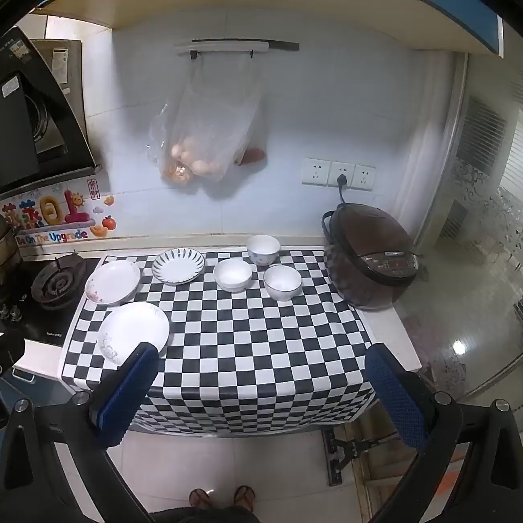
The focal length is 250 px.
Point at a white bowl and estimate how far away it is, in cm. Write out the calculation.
Pixel: (262, 248)
Endpoints: (247, 250), (279, 250)
Apparent size = 279 - 247 = 32 px
True size: about 10.1 cm
Distance from the camera = focal length * true size / apparent size = 250 * 10.1 / 32 = 78.9 cm
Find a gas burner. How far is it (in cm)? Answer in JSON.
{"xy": [54, 287], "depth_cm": 62.4}
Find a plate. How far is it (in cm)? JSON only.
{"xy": [137, 322], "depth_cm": 60.5}
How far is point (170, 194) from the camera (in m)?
0.739
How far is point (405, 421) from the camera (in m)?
0.070
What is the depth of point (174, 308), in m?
0.658
